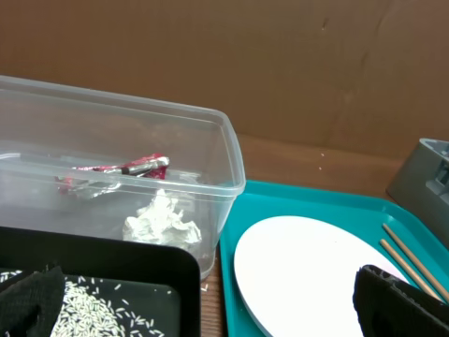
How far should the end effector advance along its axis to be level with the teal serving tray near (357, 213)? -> 304 mm
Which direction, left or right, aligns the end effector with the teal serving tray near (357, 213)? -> right
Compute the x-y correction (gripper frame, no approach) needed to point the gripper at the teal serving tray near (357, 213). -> right: 219 mm; down: 185 mm
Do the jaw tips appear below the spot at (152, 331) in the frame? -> no
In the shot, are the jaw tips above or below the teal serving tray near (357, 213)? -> below
